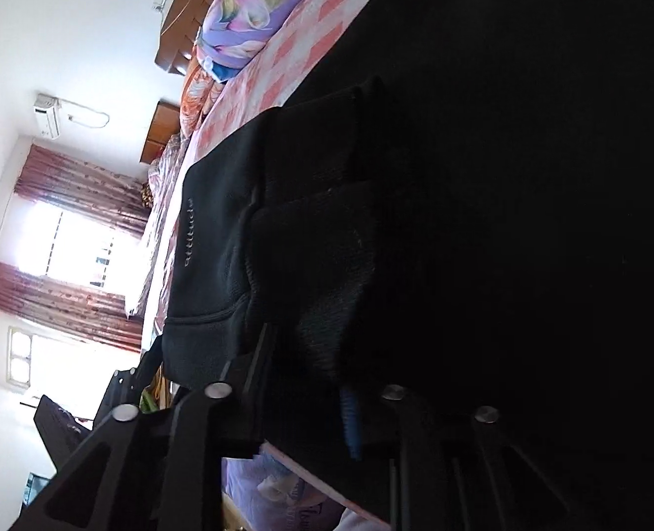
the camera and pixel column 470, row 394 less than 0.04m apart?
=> No.
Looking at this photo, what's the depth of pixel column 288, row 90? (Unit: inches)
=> Somewhere near 11.3in.
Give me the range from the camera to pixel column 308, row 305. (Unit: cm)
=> About 11.7cm from the camera.
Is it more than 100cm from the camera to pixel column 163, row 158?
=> Yes.
